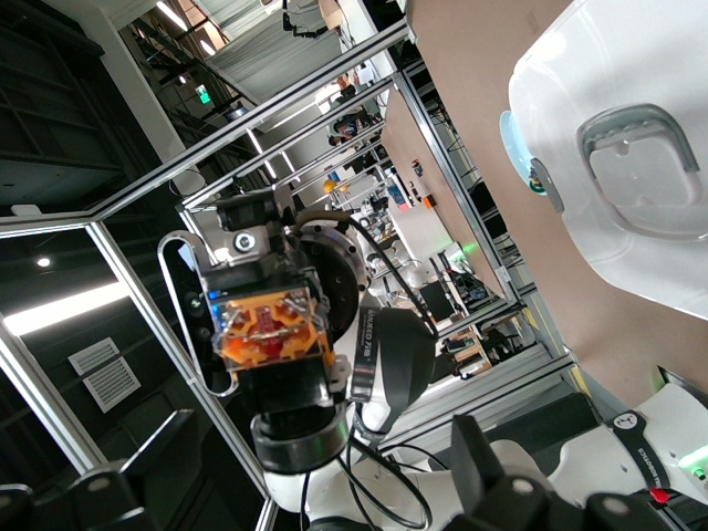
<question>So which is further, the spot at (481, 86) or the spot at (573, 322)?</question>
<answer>The spot at (573, 322)</answer>
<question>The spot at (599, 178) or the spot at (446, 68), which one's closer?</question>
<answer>The spot at (599, 178)</answer>
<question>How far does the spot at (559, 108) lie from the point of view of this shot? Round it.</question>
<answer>Around 0.34 metres</answer>
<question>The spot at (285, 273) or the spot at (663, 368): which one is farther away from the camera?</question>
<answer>The spot at (663, 368)</answer>
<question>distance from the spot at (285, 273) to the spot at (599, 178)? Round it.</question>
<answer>Around 0.28 metres</answer>
